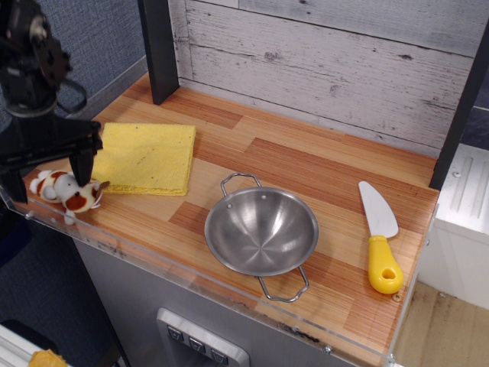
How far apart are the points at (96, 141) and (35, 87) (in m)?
0.093
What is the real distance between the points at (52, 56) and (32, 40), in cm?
3.4
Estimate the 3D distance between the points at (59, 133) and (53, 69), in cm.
7.2
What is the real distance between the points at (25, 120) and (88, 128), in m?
0.057
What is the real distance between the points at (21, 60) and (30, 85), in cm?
1.9
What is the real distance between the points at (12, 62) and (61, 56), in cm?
3.5
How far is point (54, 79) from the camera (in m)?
0.348
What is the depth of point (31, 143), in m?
0.382
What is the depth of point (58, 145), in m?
0.414
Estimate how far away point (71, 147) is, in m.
0.416
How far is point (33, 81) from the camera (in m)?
0.334
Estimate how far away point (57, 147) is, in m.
0.413
